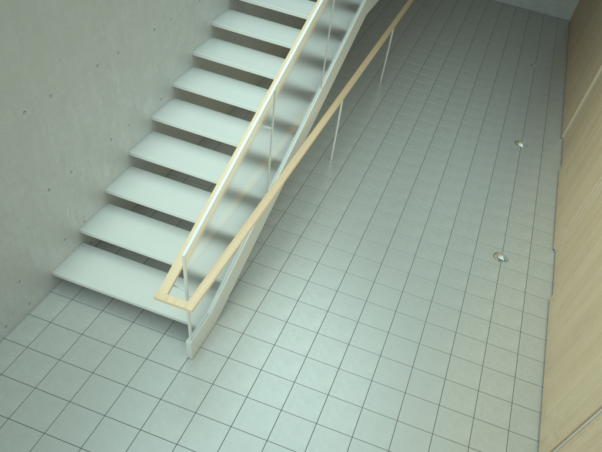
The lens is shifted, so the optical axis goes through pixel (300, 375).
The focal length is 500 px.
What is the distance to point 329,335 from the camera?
4.86 metres

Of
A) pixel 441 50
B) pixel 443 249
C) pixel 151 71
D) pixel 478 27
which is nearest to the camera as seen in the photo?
pixel 151 71

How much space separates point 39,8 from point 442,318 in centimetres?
422

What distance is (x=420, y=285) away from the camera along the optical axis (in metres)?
5.46

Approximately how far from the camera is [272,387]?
14.5 feet

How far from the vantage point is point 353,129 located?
7.28 meters

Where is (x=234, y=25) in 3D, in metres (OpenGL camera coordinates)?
(-0.77, 4.06, -5.81)

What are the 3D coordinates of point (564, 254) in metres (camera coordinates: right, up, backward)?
(3.02, 1.39, -5.74)

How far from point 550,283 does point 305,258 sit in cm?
285

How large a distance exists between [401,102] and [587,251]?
4.52 m

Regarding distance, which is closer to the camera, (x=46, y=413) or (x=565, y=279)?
(x=46, y=413)

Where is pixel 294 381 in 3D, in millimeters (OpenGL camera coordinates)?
(-56, -54, -4491)

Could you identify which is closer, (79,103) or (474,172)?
(79,103)

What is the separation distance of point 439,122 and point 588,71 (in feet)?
7.96

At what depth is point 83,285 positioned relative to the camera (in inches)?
183

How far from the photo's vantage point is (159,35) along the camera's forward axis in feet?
16.3

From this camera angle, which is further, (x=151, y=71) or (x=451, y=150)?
(x=451, y=150)

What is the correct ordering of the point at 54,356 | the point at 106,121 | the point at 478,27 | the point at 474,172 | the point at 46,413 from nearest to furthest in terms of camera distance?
the point at 46,413, the point at 54,356, the point at 106,121, the point at 474,172, the point at 478,27

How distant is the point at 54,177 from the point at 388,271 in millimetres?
3363

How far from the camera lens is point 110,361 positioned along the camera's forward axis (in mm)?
4376

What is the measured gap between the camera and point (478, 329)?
517cm

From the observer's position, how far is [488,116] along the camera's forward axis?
8.05 meters

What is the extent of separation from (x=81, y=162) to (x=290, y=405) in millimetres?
2899
